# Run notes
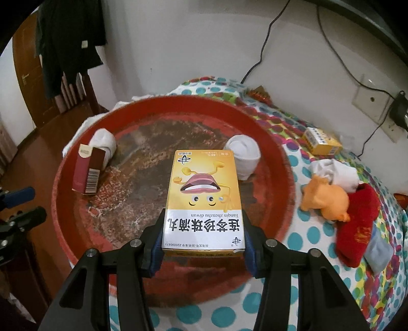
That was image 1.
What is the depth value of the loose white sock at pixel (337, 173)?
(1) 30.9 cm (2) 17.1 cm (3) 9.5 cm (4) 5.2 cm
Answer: 2
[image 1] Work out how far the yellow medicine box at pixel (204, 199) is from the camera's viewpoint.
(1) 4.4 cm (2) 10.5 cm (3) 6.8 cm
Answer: 2
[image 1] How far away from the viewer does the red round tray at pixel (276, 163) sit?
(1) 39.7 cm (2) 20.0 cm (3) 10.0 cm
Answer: 2
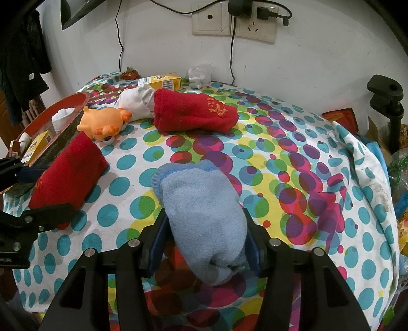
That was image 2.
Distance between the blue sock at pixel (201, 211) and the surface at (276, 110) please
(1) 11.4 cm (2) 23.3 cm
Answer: 2
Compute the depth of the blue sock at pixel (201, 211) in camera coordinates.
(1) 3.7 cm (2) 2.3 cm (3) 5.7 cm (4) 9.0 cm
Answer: 4
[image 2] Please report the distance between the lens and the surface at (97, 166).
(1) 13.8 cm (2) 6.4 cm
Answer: 1
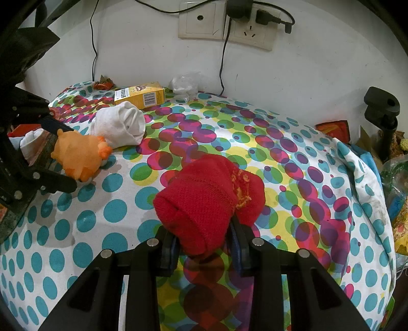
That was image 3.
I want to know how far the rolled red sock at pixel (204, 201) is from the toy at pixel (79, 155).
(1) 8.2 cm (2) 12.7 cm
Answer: 2
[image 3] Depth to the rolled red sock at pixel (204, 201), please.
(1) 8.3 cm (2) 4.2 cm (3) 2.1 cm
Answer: 1
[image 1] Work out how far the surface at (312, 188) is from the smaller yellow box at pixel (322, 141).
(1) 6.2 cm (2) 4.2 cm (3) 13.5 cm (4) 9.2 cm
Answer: 3
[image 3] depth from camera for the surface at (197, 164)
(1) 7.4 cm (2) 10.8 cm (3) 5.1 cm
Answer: 2
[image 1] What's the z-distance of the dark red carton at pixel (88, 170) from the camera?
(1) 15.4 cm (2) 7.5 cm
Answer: 1
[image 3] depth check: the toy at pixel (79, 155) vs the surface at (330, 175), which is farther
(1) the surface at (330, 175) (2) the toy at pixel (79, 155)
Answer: 1
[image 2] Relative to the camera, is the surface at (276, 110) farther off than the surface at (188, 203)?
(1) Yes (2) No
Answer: 1
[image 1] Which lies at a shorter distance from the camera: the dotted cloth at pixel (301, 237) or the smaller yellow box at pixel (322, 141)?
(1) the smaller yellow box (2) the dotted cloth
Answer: 2
